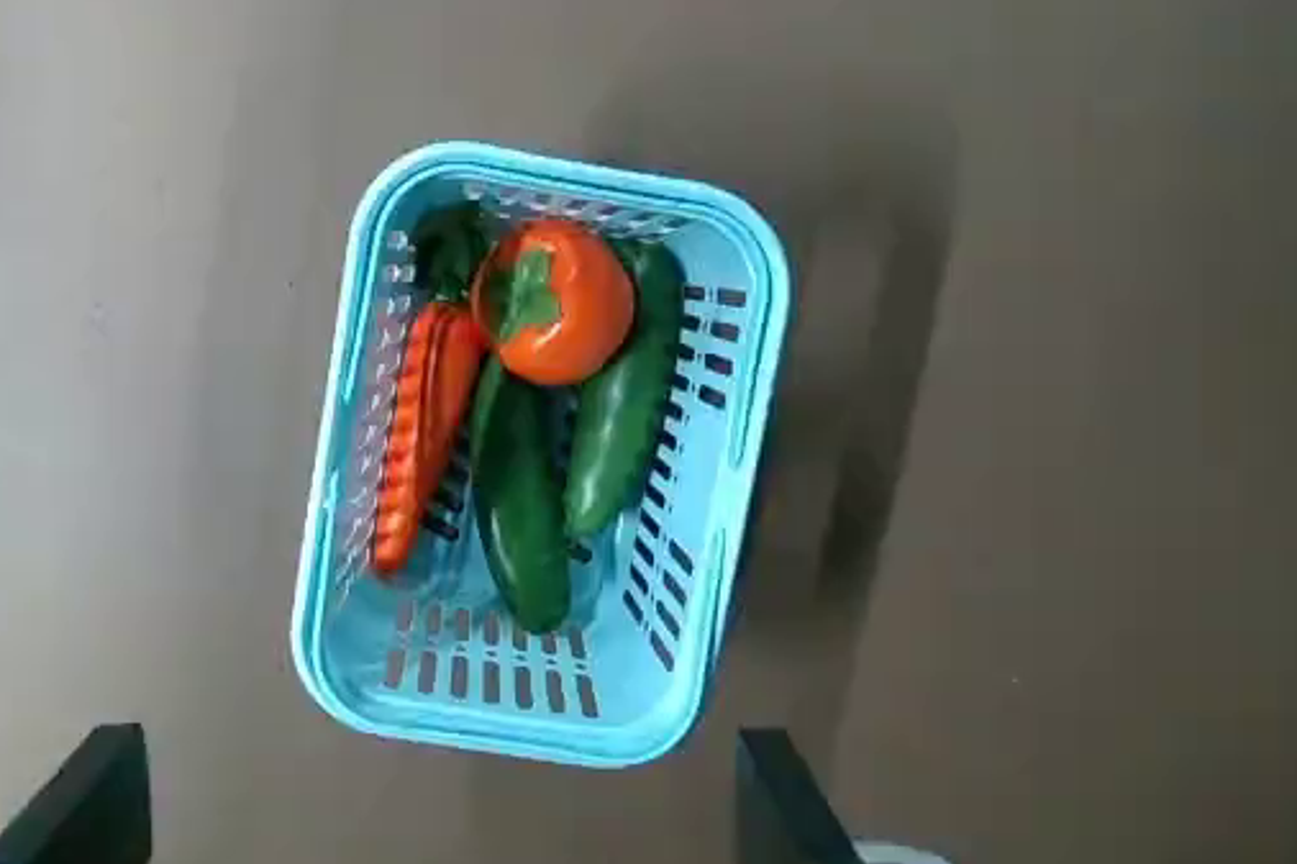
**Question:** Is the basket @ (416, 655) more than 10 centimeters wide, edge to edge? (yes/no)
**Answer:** yes

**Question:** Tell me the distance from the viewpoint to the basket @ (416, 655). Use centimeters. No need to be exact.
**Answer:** approximately 53 centimeters

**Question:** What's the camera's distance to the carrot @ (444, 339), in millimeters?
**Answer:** approximately 553 millimeters

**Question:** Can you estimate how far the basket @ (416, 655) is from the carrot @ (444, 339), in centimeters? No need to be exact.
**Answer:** approximately 17 centimeters

